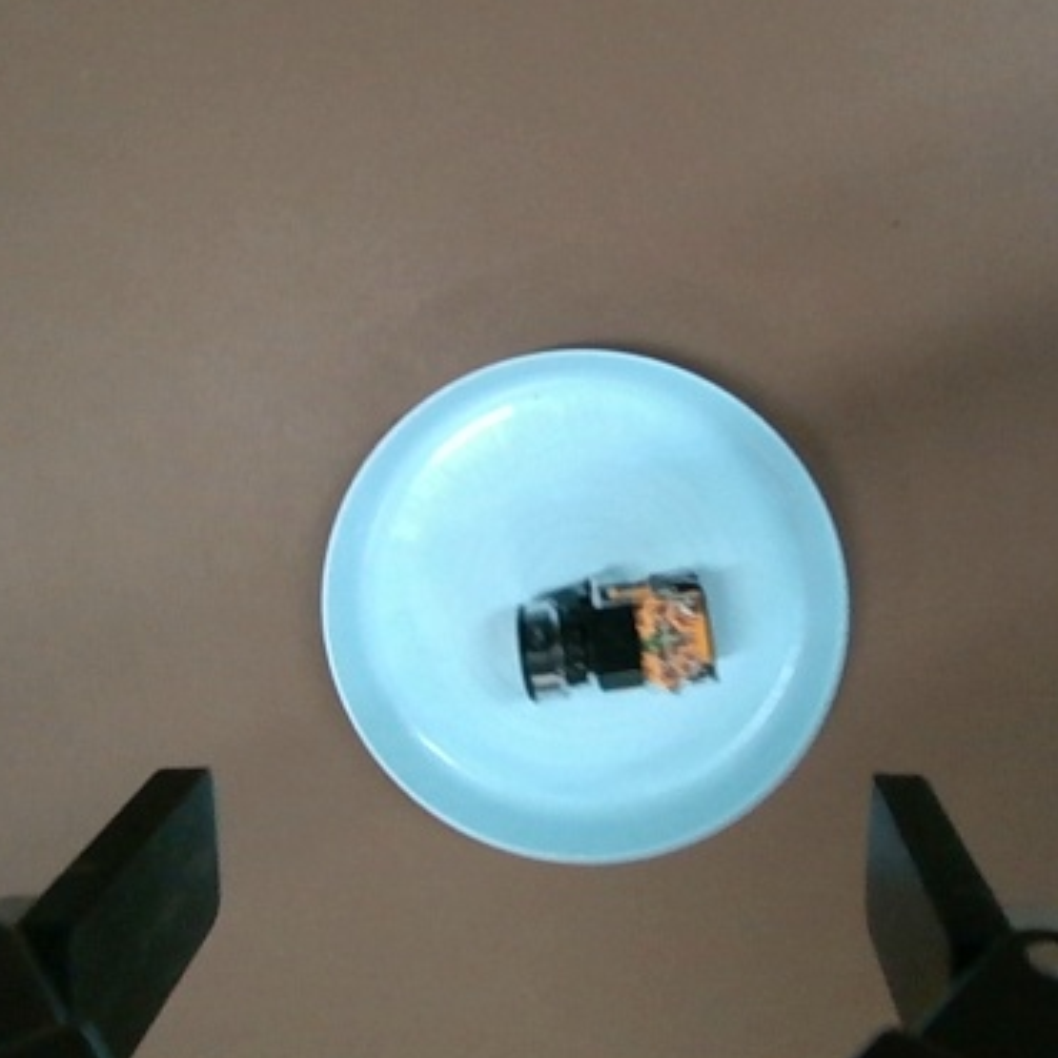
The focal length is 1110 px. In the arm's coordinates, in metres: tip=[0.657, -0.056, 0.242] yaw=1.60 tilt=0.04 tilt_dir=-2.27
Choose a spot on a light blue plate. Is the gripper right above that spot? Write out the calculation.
Light blue plate: pixel (561, 467)
Spot straight below the gripper: (603, 546)
Offset right in the image ≈ -0.014 m
Offset up in the image ≈ 0.029 m
Image right, in the arm's axes = (cos(yaw), sin(yaw)) = (cos(1.60), sin(1.60)) = (-0.029, 1.000)
Image up, in the arm's axes = (-sin(yaw), cos(yaw)) = (-1.000, -0.029)
Move = offset right · image right + offset up · image up = -0.014 · (-0.029, 1.000) + 0.029 · (-1.000, -0.029) = (-0.029, -0.015) m
Goal = tip + move = (0.657, -0.056) + (-0.029, -0.015) = (0.628, -0.071) m
Length of the move = √((-0.029)² + (-0.015)²) = 0.033 m
Lined up (within 0.02 m)? 0.033 ≥ 0.02, so no
